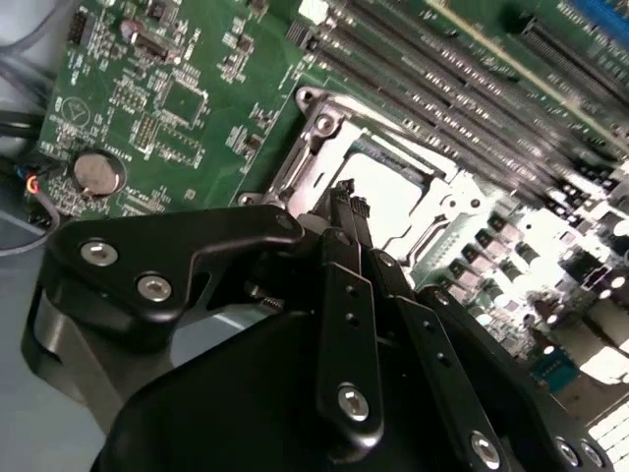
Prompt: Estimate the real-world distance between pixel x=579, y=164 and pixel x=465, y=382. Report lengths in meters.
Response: ~0.144 meters

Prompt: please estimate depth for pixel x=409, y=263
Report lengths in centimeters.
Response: ~19.7 centimeters

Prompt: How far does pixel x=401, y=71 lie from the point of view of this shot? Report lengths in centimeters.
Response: ~15.9 centimeters

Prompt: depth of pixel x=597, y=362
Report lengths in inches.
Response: ~7.6 inches

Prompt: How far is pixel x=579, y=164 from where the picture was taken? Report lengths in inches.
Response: ~6.9 inches

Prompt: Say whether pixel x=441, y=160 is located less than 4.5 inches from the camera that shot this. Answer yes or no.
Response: No

